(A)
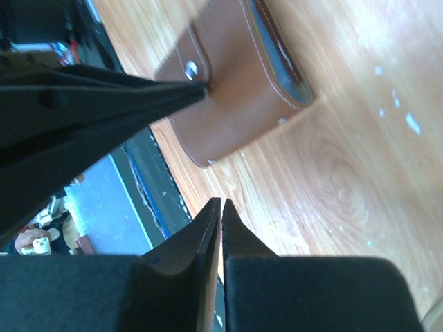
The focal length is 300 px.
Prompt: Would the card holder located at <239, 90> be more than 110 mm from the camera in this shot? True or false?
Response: true

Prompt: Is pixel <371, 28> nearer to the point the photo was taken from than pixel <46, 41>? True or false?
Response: true

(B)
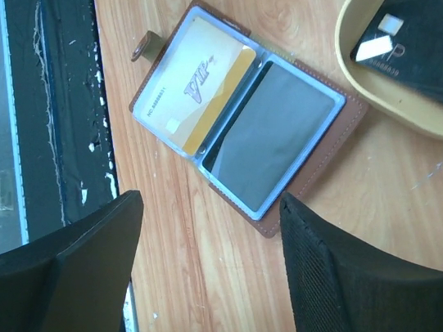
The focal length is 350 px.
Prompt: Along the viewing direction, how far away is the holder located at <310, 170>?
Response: 215 mm

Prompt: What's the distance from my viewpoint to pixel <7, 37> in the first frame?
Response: 308 mm

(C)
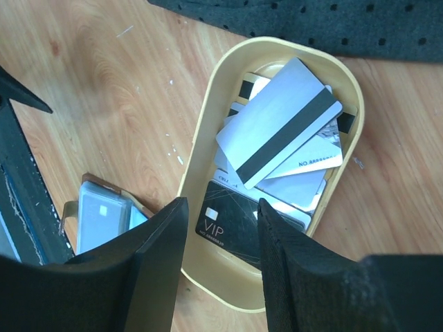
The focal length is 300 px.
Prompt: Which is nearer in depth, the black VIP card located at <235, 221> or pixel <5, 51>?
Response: the black VIP card located at <235, 221>

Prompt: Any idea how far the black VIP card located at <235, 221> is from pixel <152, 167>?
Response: 104 mm

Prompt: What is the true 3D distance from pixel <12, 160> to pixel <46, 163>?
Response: 71 mm

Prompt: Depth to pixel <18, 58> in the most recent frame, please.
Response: 364 mm

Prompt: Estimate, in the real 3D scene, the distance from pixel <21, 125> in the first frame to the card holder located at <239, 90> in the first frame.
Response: 100 mm

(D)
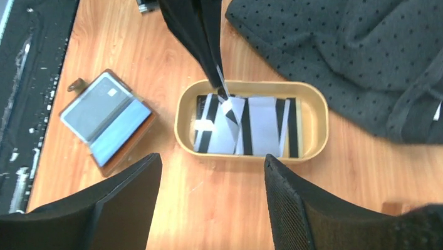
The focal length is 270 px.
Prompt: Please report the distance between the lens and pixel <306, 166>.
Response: 359 mm

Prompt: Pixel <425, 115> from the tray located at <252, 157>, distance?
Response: 221 mm

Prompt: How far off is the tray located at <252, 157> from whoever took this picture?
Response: 334 mm

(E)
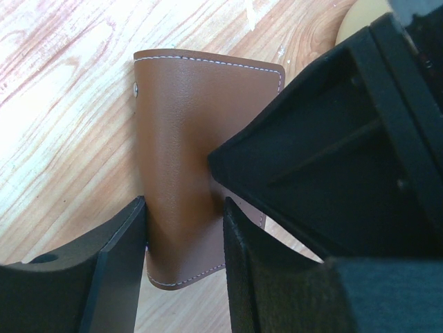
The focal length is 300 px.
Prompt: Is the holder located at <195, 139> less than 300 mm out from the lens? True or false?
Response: true

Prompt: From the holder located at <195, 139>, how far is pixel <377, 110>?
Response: 79 mm

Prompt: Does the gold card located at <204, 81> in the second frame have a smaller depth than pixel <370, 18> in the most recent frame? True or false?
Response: false

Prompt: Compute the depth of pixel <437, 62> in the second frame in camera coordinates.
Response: 187 mm

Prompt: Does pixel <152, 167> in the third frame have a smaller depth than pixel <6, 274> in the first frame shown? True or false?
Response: false

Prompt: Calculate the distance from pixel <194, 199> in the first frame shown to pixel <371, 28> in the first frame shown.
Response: 196 mm

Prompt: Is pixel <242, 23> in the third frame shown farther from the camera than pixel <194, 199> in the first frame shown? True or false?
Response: false

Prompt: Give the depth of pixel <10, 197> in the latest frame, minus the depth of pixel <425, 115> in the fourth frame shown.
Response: -210 mm

